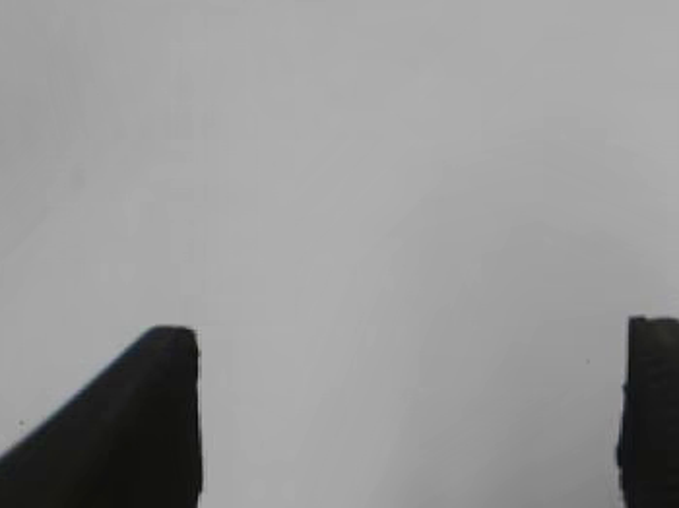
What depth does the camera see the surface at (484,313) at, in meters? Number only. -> 0.362
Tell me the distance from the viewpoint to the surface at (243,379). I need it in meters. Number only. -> 0.361
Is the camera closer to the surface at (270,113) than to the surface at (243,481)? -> No
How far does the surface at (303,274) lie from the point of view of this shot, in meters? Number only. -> 0.380
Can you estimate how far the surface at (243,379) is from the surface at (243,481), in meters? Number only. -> 0.038
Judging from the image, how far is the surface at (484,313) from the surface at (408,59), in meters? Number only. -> 0.134
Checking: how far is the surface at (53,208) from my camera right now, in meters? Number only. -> 0.408
